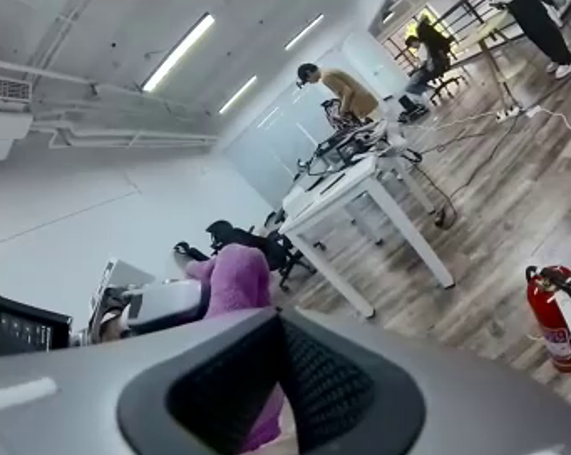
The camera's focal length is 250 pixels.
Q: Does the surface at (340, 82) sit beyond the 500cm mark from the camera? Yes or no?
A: No
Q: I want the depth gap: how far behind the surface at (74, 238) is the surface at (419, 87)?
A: 127cm
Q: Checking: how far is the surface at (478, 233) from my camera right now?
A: 120cm
